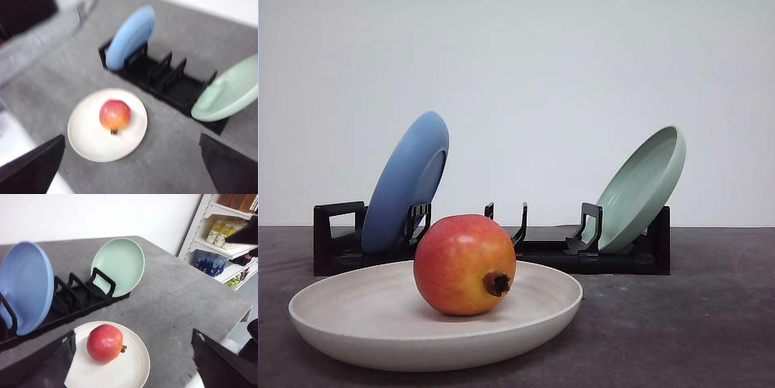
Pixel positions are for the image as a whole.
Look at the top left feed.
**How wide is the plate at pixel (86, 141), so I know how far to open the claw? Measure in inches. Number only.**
8.0

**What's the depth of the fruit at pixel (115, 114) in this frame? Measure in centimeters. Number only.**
42.4

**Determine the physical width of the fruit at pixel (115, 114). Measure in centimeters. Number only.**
8.0

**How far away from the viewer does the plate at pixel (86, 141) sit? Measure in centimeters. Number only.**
45.7

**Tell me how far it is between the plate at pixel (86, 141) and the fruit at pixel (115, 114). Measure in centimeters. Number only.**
10.7

